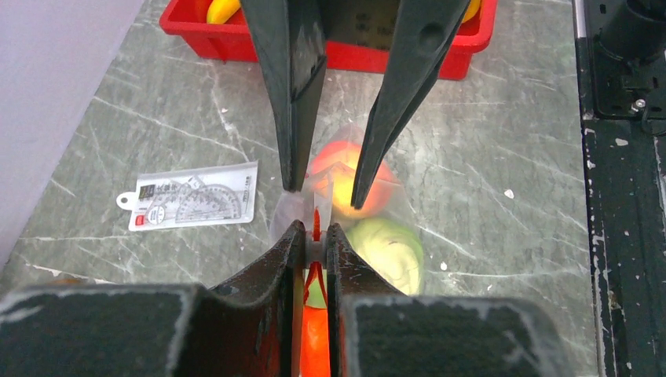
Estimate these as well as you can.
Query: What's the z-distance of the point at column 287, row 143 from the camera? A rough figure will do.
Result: That's 5 in.
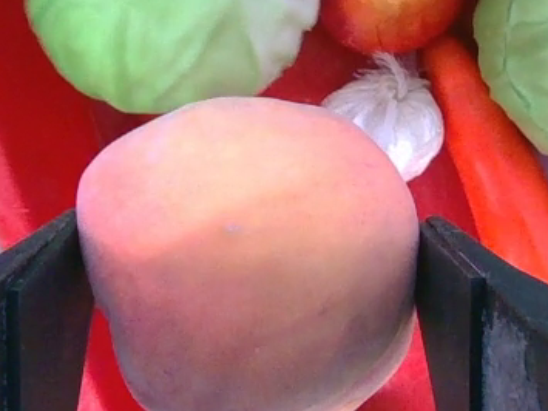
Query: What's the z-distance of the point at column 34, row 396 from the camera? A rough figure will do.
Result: That's 4 in.
